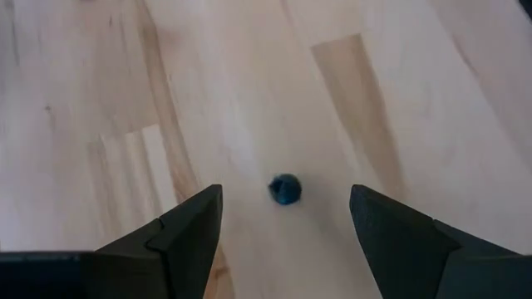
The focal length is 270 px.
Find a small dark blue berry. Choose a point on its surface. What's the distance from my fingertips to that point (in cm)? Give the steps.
Where the fingertips would meet: pixel (293, 199), depth ≈ 11.0 cm
Small dark blue berry: pixel (285, 185), depth ≈ 13.8 cm
Forward = object depth - fingertip depth = 13.8 - 11.0 = 2.8 cm
Right of the fingertips ≈ -0.1 cm
Down from the fingertips ≈ -0.2 cm
Distance = √(forward² + right² + down²) = √(2.8² + (-0.1)² + (-0.2)²) = 2.8 cm
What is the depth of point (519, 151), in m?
0.150
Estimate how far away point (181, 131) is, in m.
0.151
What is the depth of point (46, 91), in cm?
15.2
